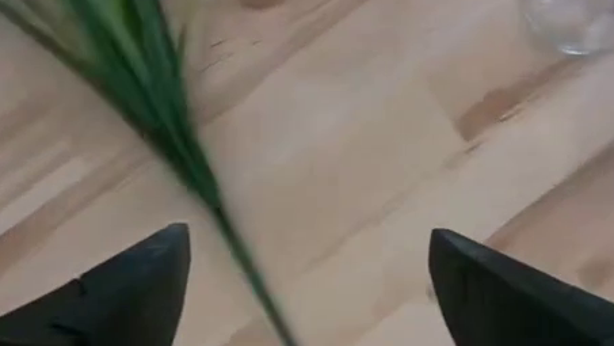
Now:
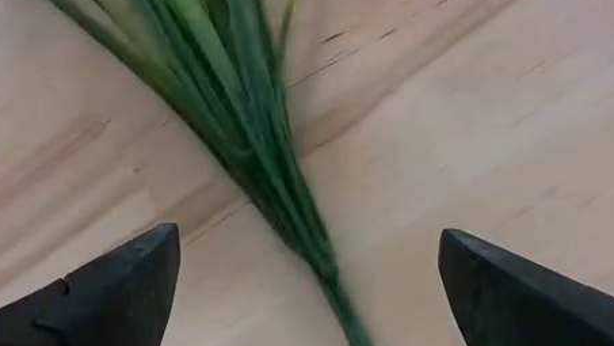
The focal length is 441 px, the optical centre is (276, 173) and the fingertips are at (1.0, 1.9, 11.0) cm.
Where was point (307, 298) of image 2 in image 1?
[203, 224]
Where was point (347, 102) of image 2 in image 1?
[229, 89]
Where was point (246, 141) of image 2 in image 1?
[157, 119]
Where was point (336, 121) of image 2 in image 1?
[222, 102]
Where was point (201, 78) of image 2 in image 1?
[124, 74]
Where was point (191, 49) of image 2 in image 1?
[116, 53]
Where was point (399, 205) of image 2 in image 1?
[265, 156]
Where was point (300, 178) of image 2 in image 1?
[195, 143]
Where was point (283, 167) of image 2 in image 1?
[184, 137]
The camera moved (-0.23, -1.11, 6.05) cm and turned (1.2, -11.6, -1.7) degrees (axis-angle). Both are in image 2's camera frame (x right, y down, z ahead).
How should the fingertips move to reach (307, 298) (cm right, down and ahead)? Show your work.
Same point in image 1: (203, 224)
Lens distortion: small
With the camera's turn undone = (203, 224) rotated by (-1.2, 11.6, 1.7) degrees = (291, 232)
Shift in y = 232 - 298 = -66 px
Pixels from centre = 232 - 173 = 59 px
Depth = (focal length * move down - pixels from centre * move ahead) / shift = (441 * (-1.11) - 59 * 6.05) / (-66) = (-489.51 - 356.95) / (-66) = -846.46 / (-66) = 12.8 cm
Right of the camera = (x - centre x) * depth / focal length = (307 - 276) * 12.8 / 441 = 0.9 cm
Down from the camera = (y - centre y) * depth / focal length = (298 - 173) * 12.8 / 441 = 3.6 cm
From the fingertips = (right, down, depth) - fingertips = (0.9, 3.6, 12.8) - (1.0, 1.9, 11.0) = (-0.1, 1.7, 1.8) cm
Between the fingers? no
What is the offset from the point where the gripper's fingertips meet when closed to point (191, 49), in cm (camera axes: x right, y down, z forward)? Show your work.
Same point in image 1: (116, 53)
Lens distortion: small
With the camera's turn undone = (116, 53) rotated by (-1.2, 11.6, 1.7) degrees = (215, 65)
Shift in x = 215 - 191 = 24 px
Pixels from centre = 215 - 276 = -61 px
Depth = (focal length * move right - pixels from centre * move ahead) / shift = (441 * (-0.23) - (-61) * 6.05) / 24 = (-101.43 - (-369.05)) / 24 = 267.62 / 24 = 11.2 cm
Right of the camera = (x - centre x) * depth / focal length = (191 - 276) * 11.2 / 441 = -2.2 cm
Down from the camera = (y - centre y) * depth / focal length = (49 - 173) * 11.2 / 441 = -3.1 cm
From the fingertips = (right, down, depth) - fingertips = (-2.2, -3.1, 11.2) - (1.0, 1.9, 11.0) = (-3.2, -5.0, 0.2) cm
Between the fingers? no
